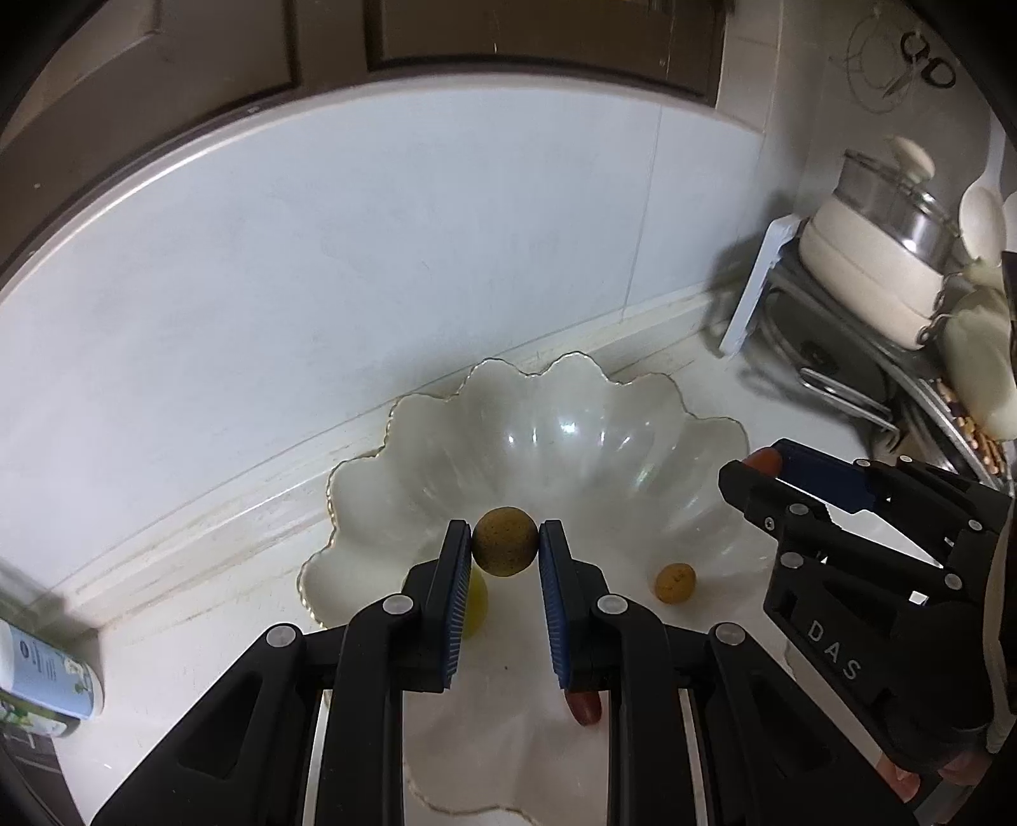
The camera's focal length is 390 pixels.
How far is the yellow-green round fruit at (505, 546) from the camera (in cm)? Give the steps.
Real size ≈ 2.2 cm
Endpoints: (505, 507), (505, 576)
Apparent size = 576 - 507 = 69 px
Depth = focal length × real size / apparent size = 390 × 2.2 / 69 = 12.4 cm
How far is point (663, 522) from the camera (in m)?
0.25
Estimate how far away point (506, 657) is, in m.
0.20
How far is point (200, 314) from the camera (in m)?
0.14
